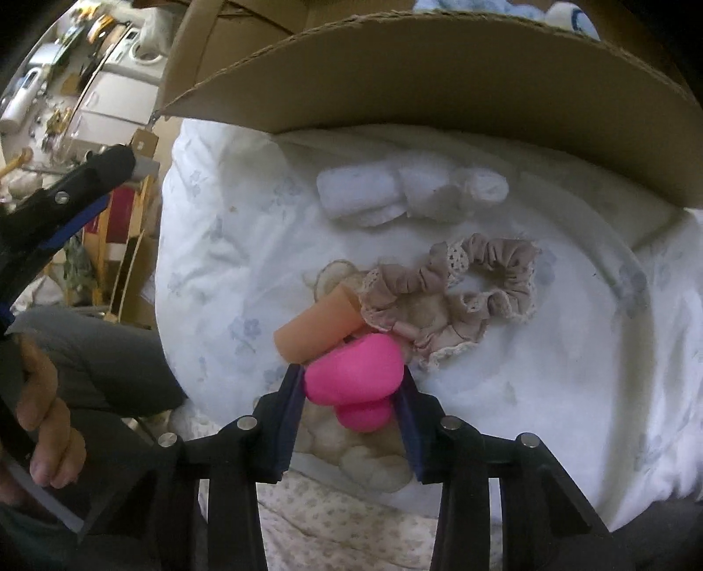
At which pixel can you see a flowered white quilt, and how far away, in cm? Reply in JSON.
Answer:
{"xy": [549, 395], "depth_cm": 9.3}

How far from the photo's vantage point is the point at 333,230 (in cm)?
14.1

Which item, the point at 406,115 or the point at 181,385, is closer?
the point at 406,115

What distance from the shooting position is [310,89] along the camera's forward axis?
82 millimetres

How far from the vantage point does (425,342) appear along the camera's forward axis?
0.378 feet

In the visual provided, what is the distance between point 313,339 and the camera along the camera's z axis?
0.455 ft

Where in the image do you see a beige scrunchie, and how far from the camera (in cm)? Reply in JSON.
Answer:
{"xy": [483, 281], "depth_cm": 10.0}

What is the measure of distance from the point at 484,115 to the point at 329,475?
213 millimetres

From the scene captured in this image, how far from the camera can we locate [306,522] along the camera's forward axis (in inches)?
6.81

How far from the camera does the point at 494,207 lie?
4.02 inches

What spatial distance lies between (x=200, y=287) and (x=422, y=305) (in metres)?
0.177

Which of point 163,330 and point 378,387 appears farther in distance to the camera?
point 163,330

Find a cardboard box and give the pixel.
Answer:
(440, 79)

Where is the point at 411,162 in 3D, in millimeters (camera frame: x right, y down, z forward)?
(25, -57, 96)

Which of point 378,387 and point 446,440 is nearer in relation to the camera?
point 446,440

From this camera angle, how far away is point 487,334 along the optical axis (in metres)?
0.107

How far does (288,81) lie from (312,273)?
10.0 centimetres

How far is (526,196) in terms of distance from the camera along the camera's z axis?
0.093m

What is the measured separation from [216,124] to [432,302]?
9.85 inches

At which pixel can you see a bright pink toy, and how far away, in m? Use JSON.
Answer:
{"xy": [356, 374], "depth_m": 0.101}

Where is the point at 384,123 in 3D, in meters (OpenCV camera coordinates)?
(0.019, -0.097, 0.120)

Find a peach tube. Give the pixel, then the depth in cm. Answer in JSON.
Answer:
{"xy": [317, 325], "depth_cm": 13.8}
